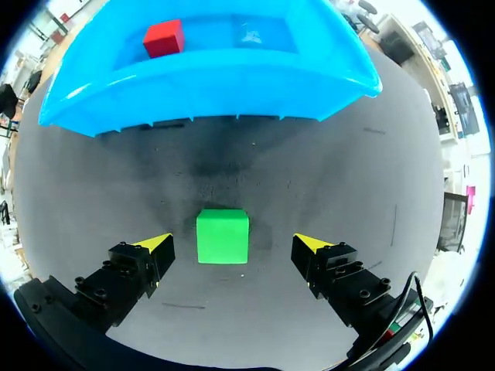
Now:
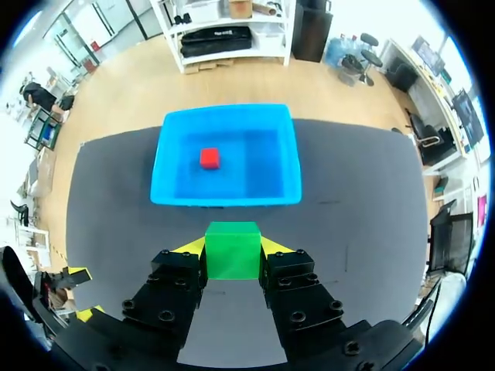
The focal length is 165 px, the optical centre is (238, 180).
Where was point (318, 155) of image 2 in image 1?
hidden
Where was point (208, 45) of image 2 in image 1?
out of view
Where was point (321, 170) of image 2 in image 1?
hidden
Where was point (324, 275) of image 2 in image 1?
[368, 255]
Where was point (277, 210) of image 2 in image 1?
[300, 130]
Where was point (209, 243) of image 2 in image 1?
moved
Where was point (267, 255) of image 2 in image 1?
on the gripper
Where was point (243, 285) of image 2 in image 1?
[235, 293]
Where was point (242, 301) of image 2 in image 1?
[235, 318]
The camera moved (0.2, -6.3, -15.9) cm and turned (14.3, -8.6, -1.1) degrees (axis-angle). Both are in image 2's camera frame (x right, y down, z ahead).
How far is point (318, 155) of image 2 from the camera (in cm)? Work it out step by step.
Match in image 1: hidden, so can't triangulate
Estimated depth ~ 30.2 cm
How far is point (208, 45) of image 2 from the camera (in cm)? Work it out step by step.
Match in image 1: out of view, so can't triangulate
Estimated depth ~ 115.6 cm
